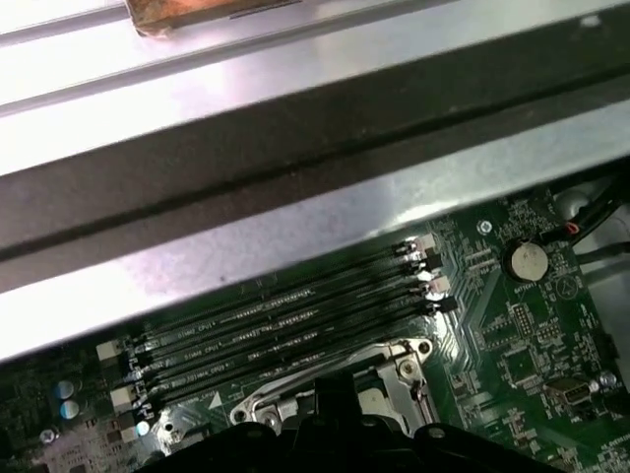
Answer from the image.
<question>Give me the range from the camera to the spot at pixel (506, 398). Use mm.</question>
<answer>Close to 194 millimetres.</answer>
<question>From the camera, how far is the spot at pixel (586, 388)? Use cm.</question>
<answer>The camera is 18.5 centimetres from the spot at pixel (586, 388).</answer>
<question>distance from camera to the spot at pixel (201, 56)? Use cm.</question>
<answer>That's 22.2 centimetres.</answer>
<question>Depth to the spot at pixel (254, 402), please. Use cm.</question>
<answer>About 18.0 centimetres from the camera.</answer>
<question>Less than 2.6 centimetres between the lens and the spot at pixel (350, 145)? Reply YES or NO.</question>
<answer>NO</answer>
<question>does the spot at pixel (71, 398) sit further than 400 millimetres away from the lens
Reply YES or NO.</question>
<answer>NO</answer>
